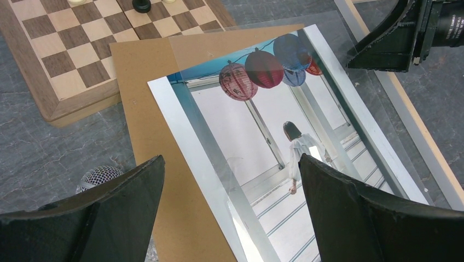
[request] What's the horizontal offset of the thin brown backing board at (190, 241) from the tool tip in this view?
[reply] Best guess: 5.0 centimetres left.
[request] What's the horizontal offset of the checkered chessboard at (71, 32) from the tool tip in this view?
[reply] Best guess: 21.3 centimetres left.
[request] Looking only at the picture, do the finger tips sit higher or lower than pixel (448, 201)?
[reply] The finger tips are higher in the picture.
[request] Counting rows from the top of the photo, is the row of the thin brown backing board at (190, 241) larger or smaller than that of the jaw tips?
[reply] The row number is larger for the thin brown backing board at (190, 241).
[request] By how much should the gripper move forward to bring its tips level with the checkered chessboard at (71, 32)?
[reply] About 21.8 centimetres, forward only.
